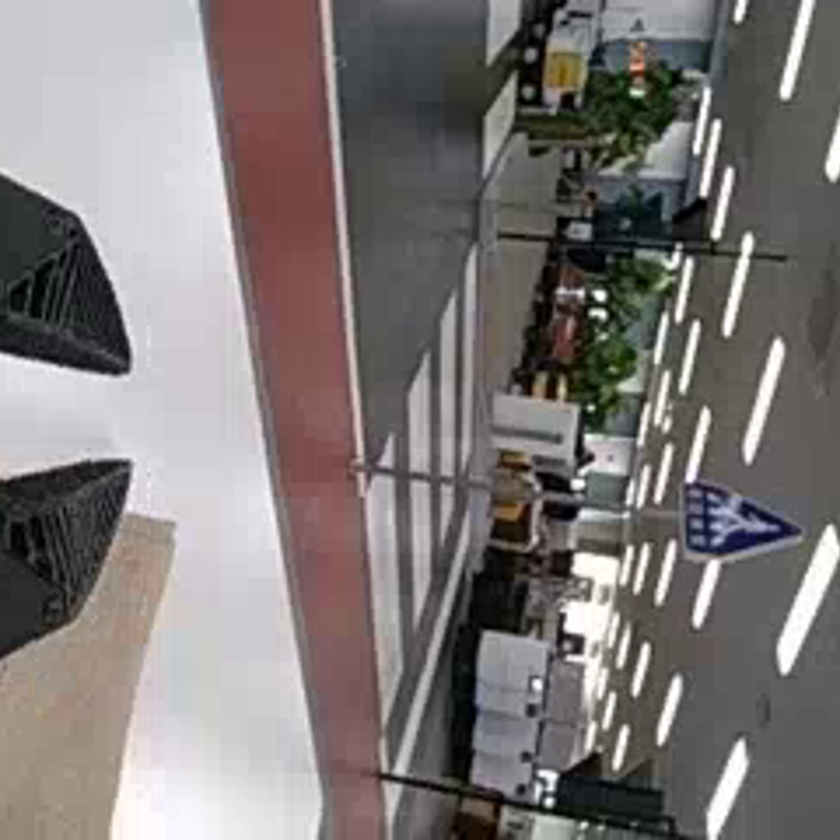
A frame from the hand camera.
> How long would the blue triangle sign be if I held it up to a ruler?
Options: 0.4 metres | 0.2 metres
0.4 metres
